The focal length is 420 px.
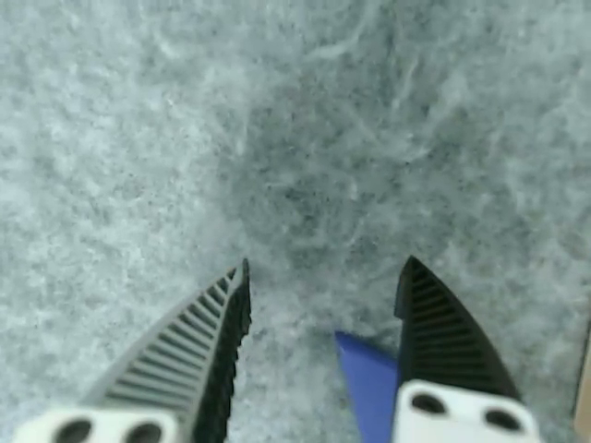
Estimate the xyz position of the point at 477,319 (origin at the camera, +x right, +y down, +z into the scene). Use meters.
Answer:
(0.060, 0.031, 0.136)

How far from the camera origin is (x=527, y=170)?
4.88 inches

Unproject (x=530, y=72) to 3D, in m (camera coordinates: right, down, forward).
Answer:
(0.066, -0.042, 0.117)

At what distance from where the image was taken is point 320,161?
12.2cm

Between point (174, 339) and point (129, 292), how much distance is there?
4.6cm

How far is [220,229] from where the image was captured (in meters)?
0.126

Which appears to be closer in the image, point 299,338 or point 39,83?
point 39,83

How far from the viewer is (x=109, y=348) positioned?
0.135 metres

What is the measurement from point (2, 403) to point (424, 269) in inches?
5.72

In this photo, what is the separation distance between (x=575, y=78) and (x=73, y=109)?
14.1 centimetres

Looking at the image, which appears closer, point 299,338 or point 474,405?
point 474,405

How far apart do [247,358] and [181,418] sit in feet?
0.213

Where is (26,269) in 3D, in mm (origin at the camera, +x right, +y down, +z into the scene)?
(-82, 14, 128)

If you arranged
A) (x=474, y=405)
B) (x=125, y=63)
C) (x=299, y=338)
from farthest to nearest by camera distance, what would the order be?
(x=299, y=338) > (x=125, y=63) > (x=474, y=405)

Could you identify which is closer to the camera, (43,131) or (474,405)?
(474,405)

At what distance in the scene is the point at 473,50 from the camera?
0.115m

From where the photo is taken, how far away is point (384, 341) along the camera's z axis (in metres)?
0.136

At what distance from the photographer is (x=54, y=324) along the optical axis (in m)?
0.133

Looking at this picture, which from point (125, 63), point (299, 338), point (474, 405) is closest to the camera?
point (474, 405)

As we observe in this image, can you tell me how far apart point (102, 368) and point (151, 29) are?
10.6 cm

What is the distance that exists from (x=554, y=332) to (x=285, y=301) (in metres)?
0.089

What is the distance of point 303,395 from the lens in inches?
5.55

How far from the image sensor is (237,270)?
119mm
